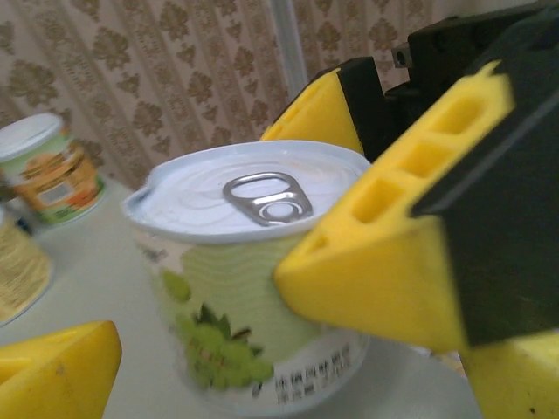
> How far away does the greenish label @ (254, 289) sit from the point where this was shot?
approximately 3.1in
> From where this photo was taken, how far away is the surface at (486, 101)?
approximately 2.5in
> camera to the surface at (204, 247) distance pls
approximately 2.9in
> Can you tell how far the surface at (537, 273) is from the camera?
approximately 2.5in
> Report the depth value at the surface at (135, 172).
approximately 27.2in
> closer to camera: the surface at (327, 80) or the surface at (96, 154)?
the surface at (327, 80)
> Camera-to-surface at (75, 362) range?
approximately 3.0in
